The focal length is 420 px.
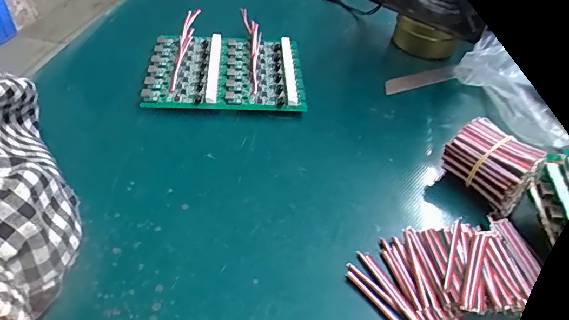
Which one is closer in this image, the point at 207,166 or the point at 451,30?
the point at 207,166

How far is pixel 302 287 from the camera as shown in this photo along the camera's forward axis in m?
0.226

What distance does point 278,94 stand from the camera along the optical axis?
32.9 cm

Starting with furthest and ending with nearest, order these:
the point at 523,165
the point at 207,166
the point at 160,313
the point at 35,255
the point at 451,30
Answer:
1. the point at 451,30
2. the point at 207,166
3. the point at 523,165
4. the point at 160,313
5. the point at 35,255

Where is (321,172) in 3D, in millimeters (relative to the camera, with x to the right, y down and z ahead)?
(25, 8, 286)

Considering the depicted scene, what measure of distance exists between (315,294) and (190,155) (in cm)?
13.0

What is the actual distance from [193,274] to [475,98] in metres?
0.278

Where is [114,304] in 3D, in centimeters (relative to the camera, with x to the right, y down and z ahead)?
(-8.6, 7.3, 21.2)

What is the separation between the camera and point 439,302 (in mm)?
215

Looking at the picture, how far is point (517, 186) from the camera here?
0.248 metres

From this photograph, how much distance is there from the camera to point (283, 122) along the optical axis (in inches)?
12.82

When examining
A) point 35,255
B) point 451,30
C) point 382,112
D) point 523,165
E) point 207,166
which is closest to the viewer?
point 35,255

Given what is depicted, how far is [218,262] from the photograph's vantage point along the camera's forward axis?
0.232m

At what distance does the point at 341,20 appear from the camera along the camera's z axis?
0.474 meters

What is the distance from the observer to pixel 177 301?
215 mm

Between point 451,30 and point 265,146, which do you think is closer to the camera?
point 265,146

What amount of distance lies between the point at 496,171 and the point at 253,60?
8.05 inches

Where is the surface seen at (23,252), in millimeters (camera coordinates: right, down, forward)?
(-109, 38, 174)

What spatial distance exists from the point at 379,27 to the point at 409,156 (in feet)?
0.608

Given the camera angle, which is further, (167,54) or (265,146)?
(167,54)

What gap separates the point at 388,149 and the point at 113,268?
197 mm

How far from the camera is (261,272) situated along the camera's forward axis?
0.229 meters

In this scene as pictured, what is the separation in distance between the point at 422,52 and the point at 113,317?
1.122 feet
